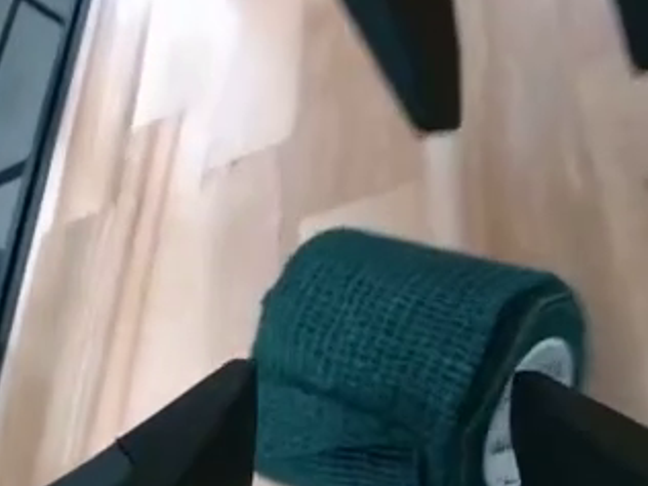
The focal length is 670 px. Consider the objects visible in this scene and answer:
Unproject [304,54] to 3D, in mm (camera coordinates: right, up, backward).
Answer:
(-7, 68, -243)

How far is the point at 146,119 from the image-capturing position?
279 mm

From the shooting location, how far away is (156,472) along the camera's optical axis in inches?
2.61

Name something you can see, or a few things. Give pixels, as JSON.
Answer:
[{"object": "white core", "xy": [501, 456]}]

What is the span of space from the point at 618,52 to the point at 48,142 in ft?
0.824

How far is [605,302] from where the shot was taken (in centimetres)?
14.6

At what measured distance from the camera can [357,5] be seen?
0.112 meters

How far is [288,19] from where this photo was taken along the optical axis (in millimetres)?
258

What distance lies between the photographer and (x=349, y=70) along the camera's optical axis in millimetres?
226

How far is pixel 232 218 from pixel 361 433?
0.404 ft

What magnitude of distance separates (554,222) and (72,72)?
26.3 centimetres

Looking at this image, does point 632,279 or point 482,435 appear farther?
point 632,279

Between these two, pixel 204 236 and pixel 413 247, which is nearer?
pixel 413 247

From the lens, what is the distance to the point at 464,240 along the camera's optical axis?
17.3 centimetres

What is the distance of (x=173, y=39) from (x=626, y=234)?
0.217 metres

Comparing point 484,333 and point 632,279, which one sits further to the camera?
point 632,279

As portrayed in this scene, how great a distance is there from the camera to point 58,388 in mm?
232

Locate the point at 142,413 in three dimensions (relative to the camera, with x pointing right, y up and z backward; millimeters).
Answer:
(-57, -53, -205)
